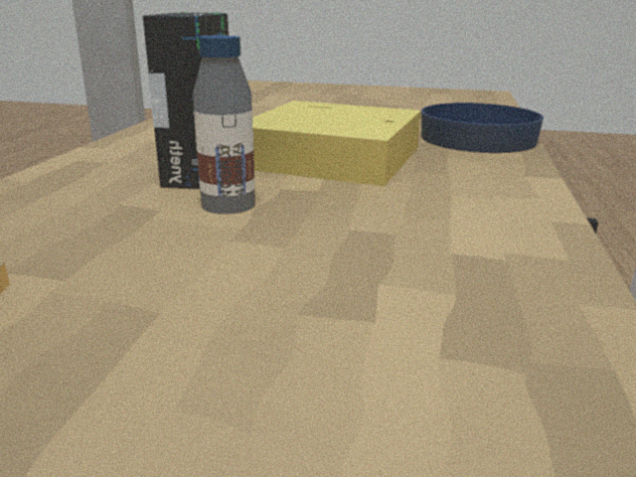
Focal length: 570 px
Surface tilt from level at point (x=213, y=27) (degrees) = 90°
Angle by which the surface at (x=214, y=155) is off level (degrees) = 90°
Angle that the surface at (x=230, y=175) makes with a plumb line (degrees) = 0°
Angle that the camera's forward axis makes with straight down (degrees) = 67°
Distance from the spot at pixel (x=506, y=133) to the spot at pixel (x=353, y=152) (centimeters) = 20 centimetres
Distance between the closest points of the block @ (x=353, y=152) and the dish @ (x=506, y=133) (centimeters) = 2 centimetres
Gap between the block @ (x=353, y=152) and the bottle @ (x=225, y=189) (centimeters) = 7 centimetres
